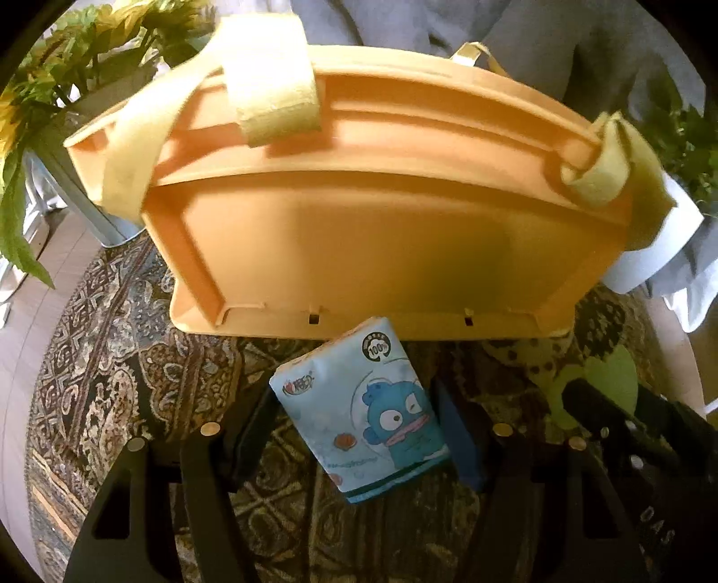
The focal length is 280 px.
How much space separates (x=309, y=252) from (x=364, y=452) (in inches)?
3.37

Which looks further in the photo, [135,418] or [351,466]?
[135,418]

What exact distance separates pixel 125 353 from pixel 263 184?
0.165 metres

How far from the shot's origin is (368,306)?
15.5 cm

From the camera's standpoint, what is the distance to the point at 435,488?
11.9cm

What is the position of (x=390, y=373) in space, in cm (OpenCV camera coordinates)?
(1.3, 2.5, 9.9)

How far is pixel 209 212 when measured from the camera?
0.095m

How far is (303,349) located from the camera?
159 mm

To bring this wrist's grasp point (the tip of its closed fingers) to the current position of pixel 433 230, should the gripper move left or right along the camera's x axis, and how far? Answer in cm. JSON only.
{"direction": "right", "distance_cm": 3.1}

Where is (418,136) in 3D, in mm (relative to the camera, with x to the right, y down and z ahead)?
(18, -48, 67)

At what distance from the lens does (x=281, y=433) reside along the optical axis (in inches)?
5.21

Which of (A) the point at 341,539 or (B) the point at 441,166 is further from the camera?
(A) the point at 341,539

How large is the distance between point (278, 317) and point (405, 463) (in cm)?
10.4

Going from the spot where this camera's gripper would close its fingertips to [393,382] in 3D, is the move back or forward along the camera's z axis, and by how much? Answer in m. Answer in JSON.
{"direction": "back", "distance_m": 0.032}

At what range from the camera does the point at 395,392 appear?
98 millimetres

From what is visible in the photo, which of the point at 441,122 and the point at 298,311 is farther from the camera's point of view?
the point at 298,311

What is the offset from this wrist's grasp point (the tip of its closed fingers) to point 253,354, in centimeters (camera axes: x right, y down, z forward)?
(-6.1, -0.5, 2.5)

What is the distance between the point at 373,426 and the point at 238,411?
0.160ft

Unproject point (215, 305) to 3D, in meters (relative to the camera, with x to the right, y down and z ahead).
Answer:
(-0.080, 0.000, 0.144)

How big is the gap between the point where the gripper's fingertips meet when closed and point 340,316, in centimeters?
4.0

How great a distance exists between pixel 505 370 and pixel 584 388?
0.063 m

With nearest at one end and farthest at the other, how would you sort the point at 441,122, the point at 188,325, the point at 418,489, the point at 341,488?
the point at 441,122
the point at 341,488
the point at 418,489
the point at 188,325

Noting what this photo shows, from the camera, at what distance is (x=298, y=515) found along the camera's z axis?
0.108m

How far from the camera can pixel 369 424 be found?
0.314 feet

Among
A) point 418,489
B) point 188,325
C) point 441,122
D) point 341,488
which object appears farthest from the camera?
point 188,325

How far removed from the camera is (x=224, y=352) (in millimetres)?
155

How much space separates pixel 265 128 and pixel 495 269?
0.391 feet
